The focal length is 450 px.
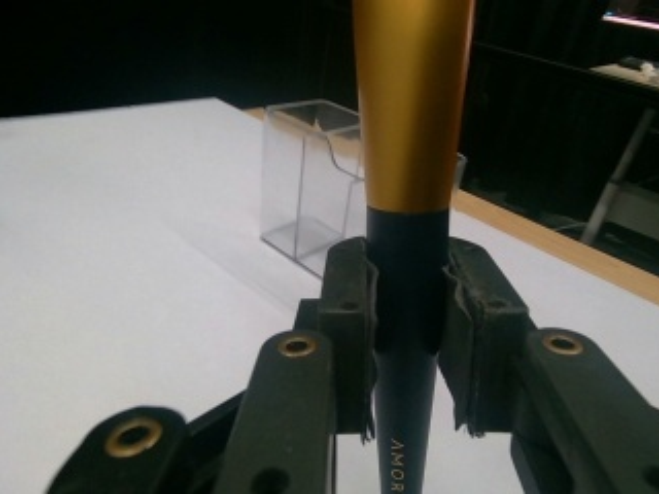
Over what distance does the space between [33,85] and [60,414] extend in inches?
44.17

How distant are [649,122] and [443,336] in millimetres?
1606

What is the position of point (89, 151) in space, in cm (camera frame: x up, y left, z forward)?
(9.2, 22.9, 44.7)

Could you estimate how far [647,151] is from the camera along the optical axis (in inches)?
56.19

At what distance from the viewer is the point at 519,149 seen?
1.993m

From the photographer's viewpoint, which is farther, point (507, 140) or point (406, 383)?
point (507, 140)

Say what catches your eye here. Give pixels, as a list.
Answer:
- clear box [311, 186]

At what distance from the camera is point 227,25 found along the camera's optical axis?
1.366m

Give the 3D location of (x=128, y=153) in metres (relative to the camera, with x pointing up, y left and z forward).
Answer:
(0.092, 0.195, 0.454)

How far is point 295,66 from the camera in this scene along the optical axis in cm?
144.9

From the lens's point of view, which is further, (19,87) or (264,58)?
(264,58)

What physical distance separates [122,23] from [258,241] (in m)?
1.075

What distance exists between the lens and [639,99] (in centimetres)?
89.3

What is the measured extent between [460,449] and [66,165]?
0.398m

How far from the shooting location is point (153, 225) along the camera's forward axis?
0.353 m

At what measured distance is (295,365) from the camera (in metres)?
0.066

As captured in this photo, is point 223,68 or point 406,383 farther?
point 223,68

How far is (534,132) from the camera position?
6.327 feet
